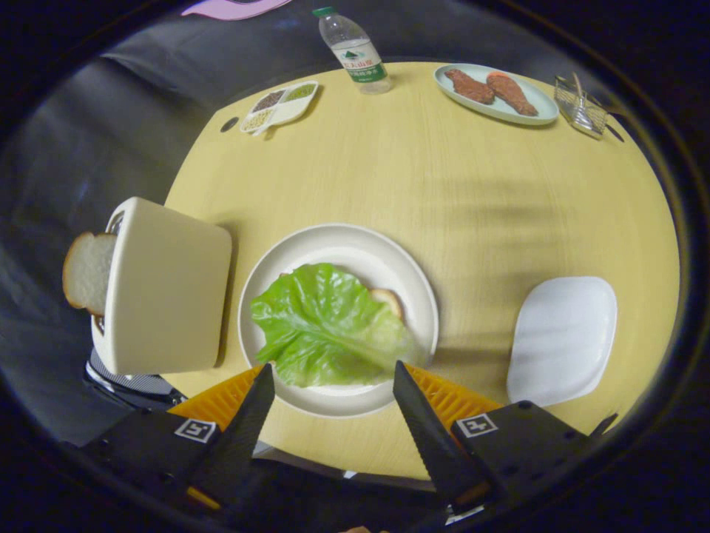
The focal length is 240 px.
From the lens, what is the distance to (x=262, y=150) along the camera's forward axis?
1.173 feet

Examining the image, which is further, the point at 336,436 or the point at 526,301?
the point at 336,436

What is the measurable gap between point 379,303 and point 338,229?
0.092 metres

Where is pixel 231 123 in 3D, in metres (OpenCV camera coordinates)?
(-0.290, -0.409, 0.437)

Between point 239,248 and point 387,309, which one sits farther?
point 239,248

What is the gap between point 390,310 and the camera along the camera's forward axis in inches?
8.36

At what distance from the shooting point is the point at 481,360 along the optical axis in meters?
0.194

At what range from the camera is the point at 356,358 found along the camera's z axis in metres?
0.200

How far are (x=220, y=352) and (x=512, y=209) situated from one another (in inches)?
16.97

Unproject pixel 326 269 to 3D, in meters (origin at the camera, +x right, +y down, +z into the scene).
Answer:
(-0.027, 0.003, 0.227)

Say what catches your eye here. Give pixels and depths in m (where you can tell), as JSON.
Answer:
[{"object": "lettuce leaf", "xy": [323, 326], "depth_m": 0.214}, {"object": "bread", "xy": [388, 300], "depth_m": 0.219}, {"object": "table", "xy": [486, 215], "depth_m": 0.224}, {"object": "plate", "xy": [330, 237], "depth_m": 0.250}, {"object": "toaster", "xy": [168, 289], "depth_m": 0.212}, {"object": "tray", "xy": [563, 337]}]

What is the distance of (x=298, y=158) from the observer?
32.2 cm

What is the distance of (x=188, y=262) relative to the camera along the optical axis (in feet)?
0.794

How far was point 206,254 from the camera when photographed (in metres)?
0.269

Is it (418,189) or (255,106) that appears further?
(255,106)

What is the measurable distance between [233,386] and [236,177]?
1.283ft

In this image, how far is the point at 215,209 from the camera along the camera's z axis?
36.1 cm

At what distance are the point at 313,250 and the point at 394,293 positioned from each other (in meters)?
0.102
